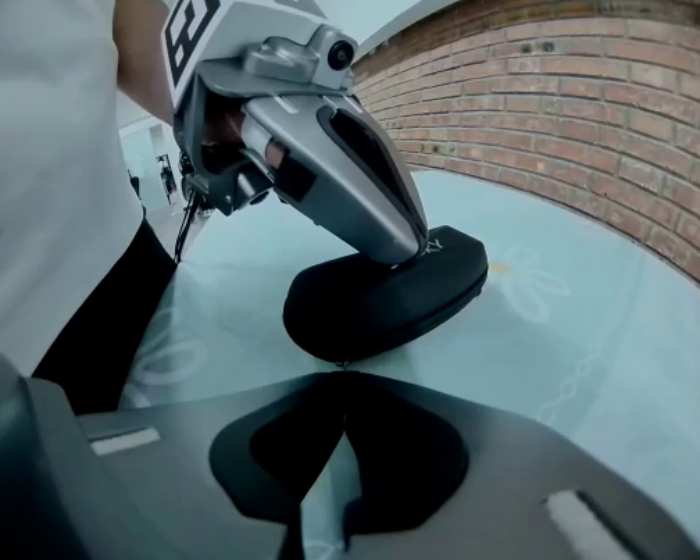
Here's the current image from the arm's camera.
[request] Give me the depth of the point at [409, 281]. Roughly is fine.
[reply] 11 cm
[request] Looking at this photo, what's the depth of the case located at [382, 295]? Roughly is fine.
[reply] 10 cm
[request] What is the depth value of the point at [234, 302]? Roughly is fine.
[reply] 19 cm
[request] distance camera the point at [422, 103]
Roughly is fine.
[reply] 72 cm
